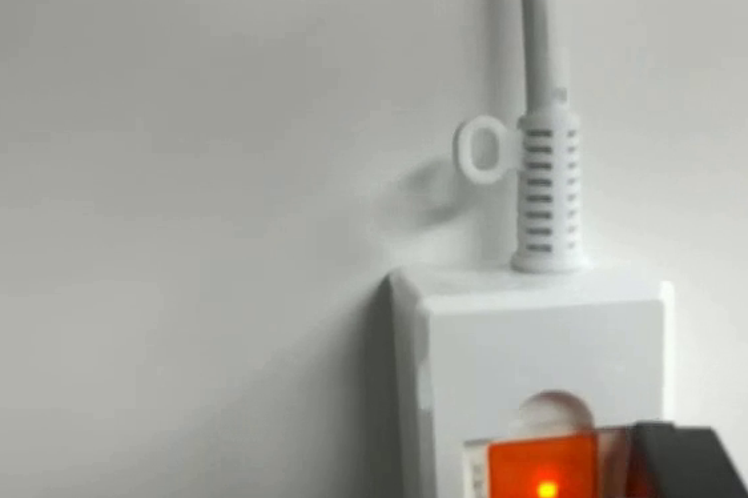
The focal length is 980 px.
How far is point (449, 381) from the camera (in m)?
0.174
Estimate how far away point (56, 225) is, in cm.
18.5
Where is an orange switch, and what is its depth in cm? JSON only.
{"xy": [542, 472], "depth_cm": 18.7}
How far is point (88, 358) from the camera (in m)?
0.193
